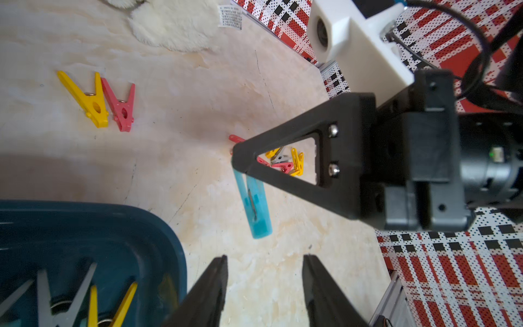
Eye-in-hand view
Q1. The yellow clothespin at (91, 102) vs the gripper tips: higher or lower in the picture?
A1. higher

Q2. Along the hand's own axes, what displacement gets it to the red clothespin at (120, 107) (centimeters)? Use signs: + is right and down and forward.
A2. (-14.7, -5.0, 12.9)

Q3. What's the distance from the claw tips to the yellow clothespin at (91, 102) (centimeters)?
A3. 20.8

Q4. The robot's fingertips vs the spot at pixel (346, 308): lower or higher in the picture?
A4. higher

